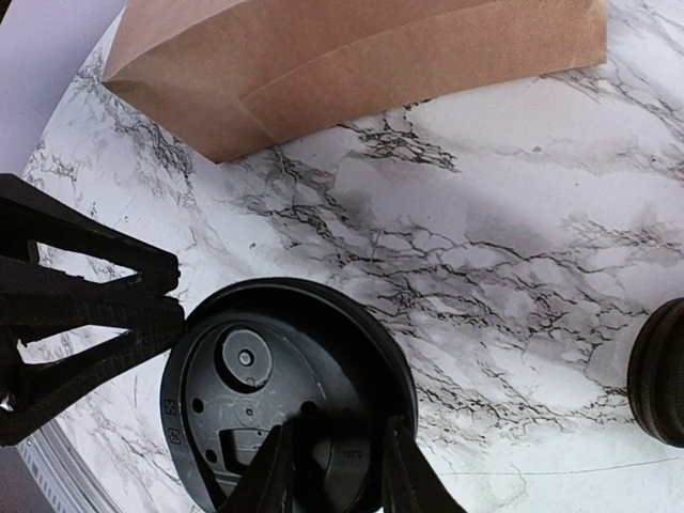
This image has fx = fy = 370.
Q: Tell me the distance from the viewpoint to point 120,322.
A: ~9.1 centimetres
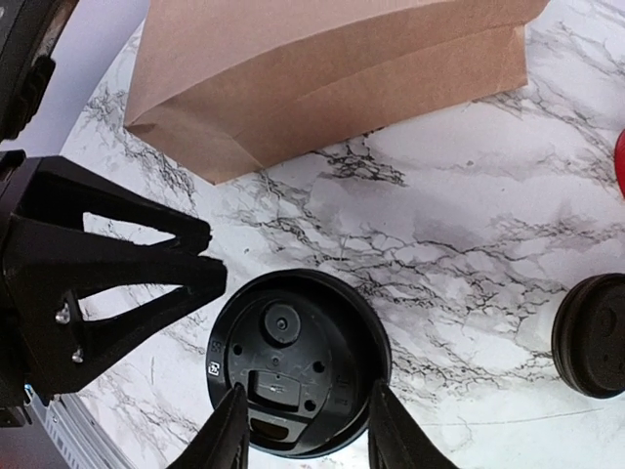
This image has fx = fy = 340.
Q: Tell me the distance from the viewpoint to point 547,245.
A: ~20.6 centimetres
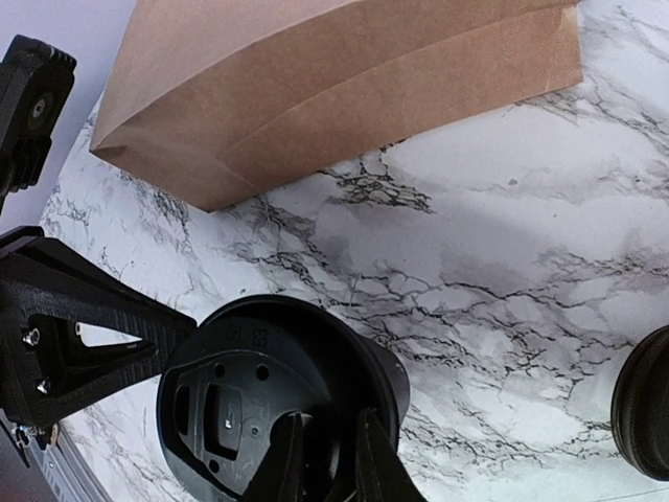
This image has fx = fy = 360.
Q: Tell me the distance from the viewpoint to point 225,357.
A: ~10.9 centimetres
